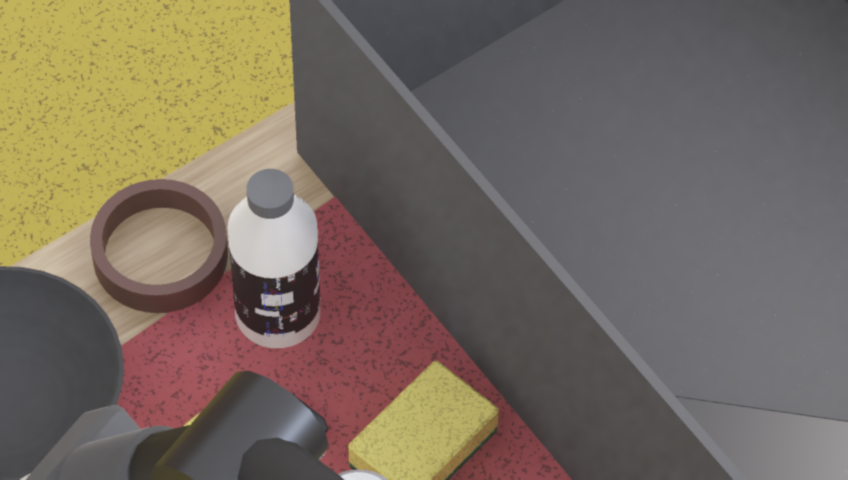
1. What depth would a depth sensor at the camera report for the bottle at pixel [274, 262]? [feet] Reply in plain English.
Approximately 6.6 ft.
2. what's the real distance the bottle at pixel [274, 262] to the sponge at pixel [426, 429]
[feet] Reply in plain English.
Somewhere around 0.5 ft.
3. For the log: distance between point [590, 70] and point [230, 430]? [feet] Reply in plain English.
approx 2.1 ft
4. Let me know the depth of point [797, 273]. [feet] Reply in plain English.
Maybe 7.1 ft.
